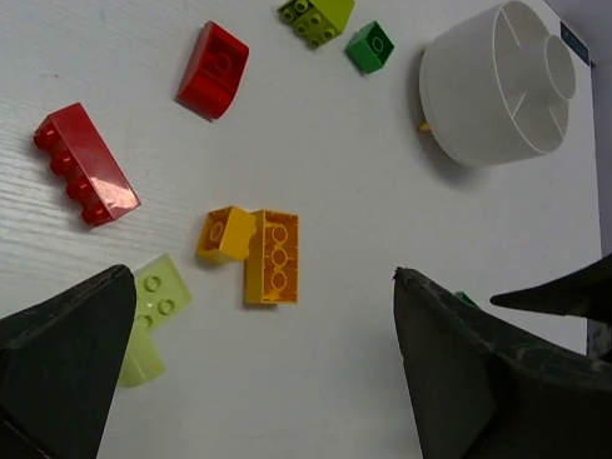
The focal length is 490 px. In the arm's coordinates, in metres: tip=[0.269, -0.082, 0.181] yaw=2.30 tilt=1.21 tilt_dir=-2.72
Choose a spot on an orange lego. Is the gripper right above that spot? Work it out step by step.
Orange lego: at (272, 257)
Going straight down, the gripper lands at: (82, 301)
Gap right in the image ≈ 0.115 m
Gap up in the image ≈ 0.034 m
Image right, in the arm's axes = (cos(yaw), sin(yaw)) = (cos(2.30), sin(2.30)) = (-0.666, 0.746)
Image up, in the arm's axes = (-sin(yaw), cos(yaw)) = (-0.746, -0.666)
Move = gap right · image right + gap up · image up = 0.115 · (-0.666, 0.746) + 0.034 · (-0.746, -0.666) = (-0.102, 0.063) m
Target = tip + move = (0.269, -0.082) + (-0.102, 0.063) = (0.167, -0.019) m
Distance to move = √((-0.102)² + 0.063²) = 0.120 m
Lined up (within 0.02 m)? 0.120 ≥ 0.02, so no
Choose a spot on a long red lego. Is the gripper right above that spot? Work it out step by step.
Long red lego: at (86, 163)
Going straight down, the gripper lands at: (82, 301)
Gap right in the image ≈ -0.015 m
Gap up in the image ≈ 0.070 m
Image right, in the arm's axes = (cos(yaw), sin(yaw)) = (cos(2.30), sin(2.30)) = (-0.666, 0.746)
Image up, in the arm's axes = (-sin(yaw), cos(yaw)) = (-0.746, -0.666)
Move = gap right · image right + gap up · image up = -0.015 · (-0.666, 0.746) + 0.070 · (-0.746, -0.666) = (-0.042, -0.058) m
Target = tip + move = (0.269, -0.082) + (-0.042, -0.058) = (0.227, -0.140) m
Distance to move = √((-0.042)² + (-0.058)²) = 0.072 m
Lined up (within 0.02 m)? 0.072 ≥ 0.02, so no
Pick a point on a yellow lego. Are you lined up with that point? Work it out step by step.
Yellow lego: at (224, 233)
Going straight down, the gripper lands at: (82, 301)
Gap right in the image ≈ 0.072 m
Gap up in the image ≈ 0.044 m
Image right, in the arm's axes = (cos(yaw), sin(yaw)) = (cos(2.30), sin(2.30)) = (-0.666, 0.746)
Image up, in the arm's axes = (-sin(yaw), cos(yaw)) = (-0.746, -0.666)
Move = gap right · image right + gap up · image up = 0.072 · (-0.666, 0.746) + 0.044 · (-0.746, -0.666) = (-0.081, 0.024) m
Target = tip + move = (0.269, -0.082) + (-0.081, 0.024) = (0.188, -0.058) m
Distance to move = √((-0.081)² + 0.024²) = 0.084 m
Lined up (within 0.02 m)? 0.084 ≥ 0.02, so no
